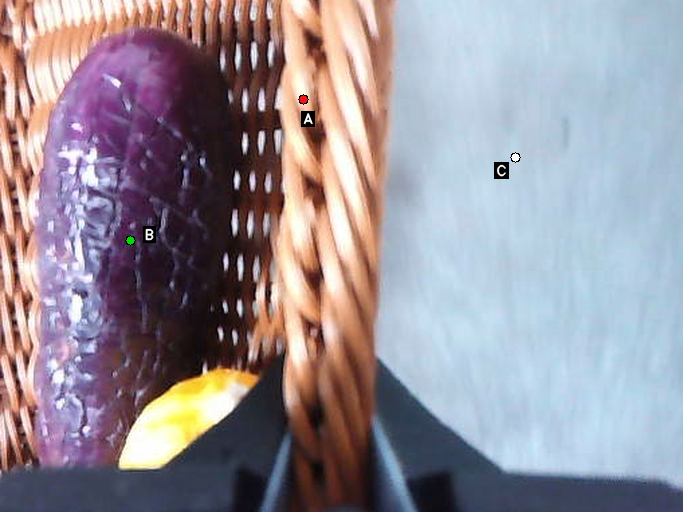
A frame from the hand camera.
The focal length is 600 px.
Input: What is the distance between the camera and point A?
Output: approx. 91 mm
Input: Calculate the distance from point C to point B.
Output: approx. 168 mm
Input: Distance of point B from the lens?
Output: approx. 152 mm
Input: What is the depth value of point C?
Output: approx. 256 mm
